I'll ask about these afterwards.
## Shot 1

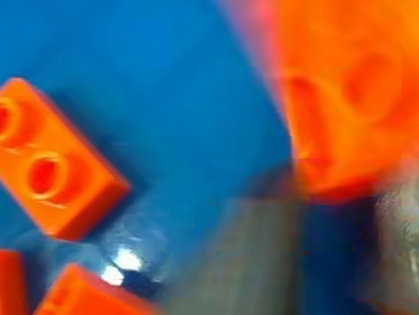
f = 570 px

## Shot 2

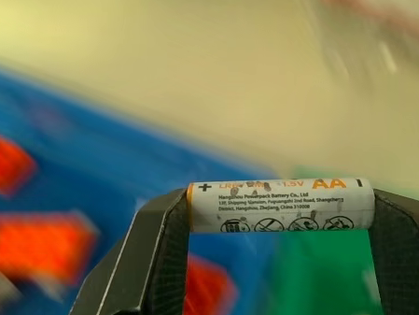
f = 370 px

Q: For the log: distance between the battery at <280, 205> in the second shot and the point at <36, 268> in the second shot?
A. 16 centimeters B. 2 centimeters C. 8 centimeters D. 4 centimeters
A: A.
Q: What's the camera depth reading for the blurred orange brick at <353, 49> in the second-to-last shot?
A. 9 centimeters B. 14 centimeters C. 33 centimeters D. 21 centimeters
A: A.
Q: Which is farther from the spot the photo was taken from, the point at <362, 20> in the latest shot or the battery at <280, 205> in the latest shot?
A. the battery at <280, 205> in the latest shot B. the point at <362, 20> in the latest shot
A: B.
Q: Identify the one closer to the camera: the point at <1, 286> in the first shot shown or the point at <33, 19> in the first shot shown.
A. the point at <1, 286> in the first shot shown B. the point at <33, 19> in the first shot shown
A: A.
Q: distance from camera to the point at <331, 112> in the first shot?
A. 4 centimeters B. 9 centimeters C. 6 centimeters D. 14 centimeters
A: B.
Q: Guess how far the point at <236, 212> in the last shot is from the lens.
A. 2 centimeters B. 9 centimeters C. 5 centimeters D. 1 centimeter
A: B.
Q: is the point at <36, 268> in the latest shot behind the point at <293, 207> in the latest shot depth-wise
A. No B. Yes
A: B.
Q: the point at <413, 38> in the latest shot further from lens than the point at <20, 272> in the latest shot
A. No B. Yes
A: B.
